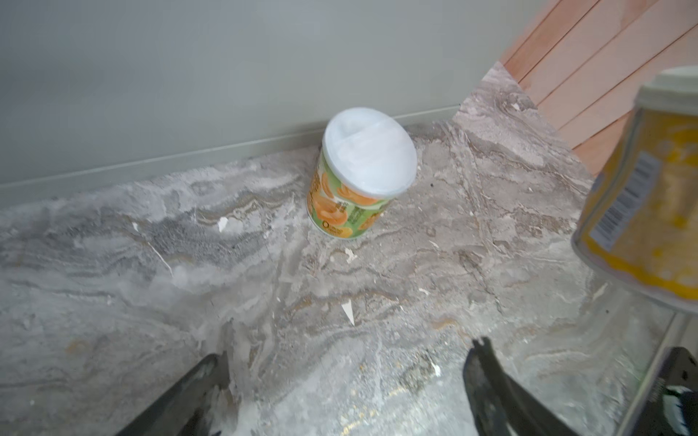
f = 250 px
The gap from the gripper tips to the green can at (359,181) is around 4 inches.
